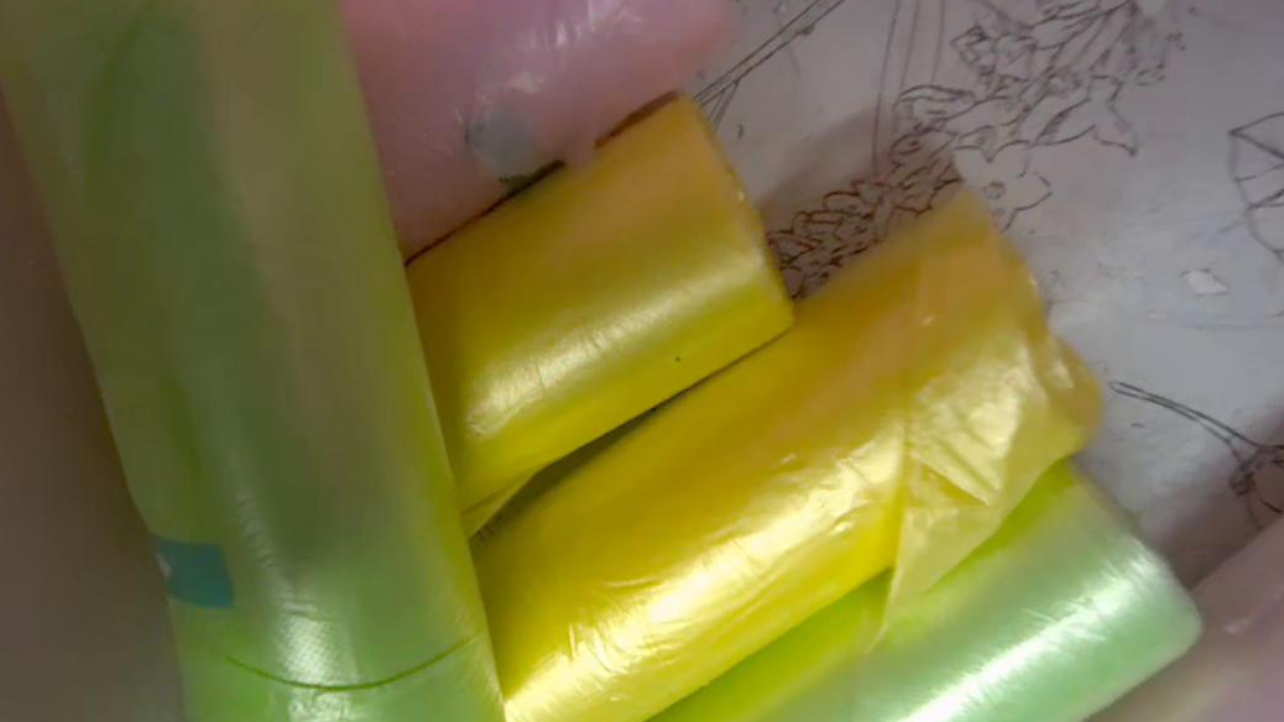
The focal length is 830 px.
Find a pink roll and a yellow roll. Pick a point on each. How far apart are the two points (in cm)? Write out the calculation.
Pink roll: at (537, 9), depth ≈ 14.2 cm
Yellow roll: at (843, 462), depth ≈ 15.1 cm
Difference in the image plane ≈ 9.2 cm
Depth difference = 15.1 - 14.2 = 0.9 cm
Distance = √(difference in the image plane² + depth difference²) = √(9.2² + 0.9²) = 9.2 cm
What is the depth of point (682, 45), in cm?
14.6
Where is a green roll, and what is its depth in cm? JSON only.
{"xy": [166, 24], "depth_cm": 10.6}
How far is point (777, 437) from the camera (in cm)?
15.4
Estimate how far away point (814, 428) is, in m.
0.15
